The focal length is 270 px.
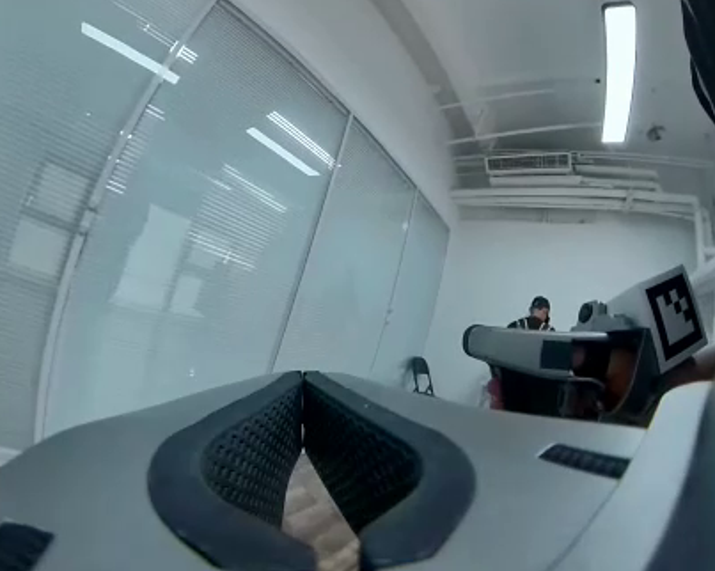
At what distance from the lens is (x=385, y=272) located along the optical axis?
78.87 inches

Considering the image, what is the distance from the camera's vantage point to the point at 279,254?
1.233 metres

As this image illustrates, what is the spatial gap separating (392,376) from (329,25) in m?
2.702

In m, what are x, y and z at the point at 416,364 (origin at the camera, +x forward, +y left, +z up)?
(2.726, -0.594, -0.793)

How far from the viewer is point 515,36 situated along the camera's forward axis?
139.5 cm

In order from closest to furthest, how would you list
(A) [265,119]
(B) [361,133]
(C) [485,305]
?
(A) [265,119] < (B) [361,133] < (C) [485,305]

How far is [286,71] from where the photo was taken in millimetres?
1040

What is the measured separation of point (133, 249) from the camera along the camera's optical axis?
2.333 ft

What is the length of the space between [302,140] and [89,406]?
1.506 meters

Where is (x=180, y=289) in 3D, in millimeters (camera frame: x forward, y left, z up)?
(880, 668, -34)

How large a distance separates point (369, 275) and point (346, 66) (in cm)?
138.0

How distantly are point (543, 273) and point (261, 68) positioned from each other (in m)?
3.001

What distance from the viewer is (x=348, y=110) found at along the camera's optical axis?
141.9cm

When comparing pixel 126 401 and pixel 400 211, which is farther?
pixel 400 211

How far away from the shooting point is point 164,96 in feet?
2.127

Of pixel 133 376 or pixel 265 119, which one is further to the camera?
pixel 265 119

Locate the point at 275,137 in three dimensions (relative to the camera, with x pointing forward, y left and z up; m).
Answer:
(1.083, 0.363, 0.691)

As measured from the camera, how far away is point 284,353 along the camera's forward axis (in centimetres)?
136.4

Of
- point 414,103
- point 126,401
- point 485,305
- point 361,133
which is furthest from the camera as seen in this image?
point 485,305

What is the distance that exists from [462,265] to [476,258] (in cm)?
17.4

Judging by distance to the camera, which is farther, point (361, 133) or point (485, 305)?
point (485, 305)

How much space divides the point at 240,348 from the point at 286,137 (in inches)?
40.83

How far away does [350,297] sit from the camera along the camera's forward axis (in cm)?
171.7
